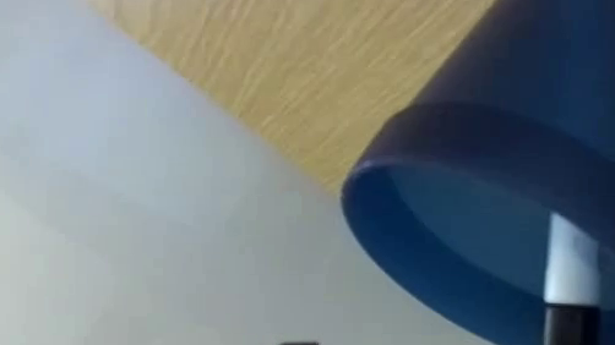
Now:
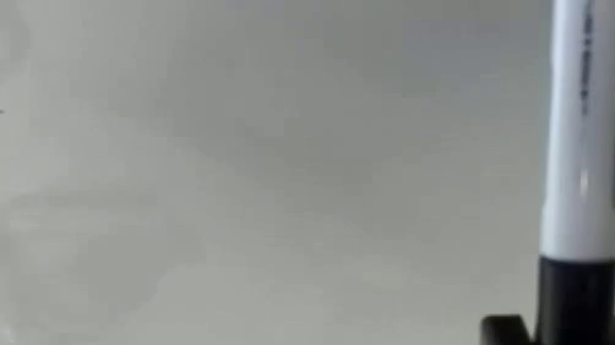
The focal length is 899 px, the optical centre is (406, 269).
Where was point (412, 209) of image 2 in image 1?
out of view
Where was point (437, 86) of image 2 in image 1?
out of view
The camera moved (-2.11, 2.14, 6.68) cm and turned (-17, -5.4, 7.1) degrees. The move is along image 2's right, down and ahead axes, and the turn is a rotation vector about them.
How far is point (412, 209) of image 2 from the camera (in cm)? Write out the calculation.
Same point in image 1: out of view, so can't triangulate
Depth by eye: about 51.9 cm
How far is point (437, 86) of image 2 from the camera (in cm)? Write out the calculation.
Same point in image 1: out of view, so can't triangulate
Depth by eye: about 51.1 cm
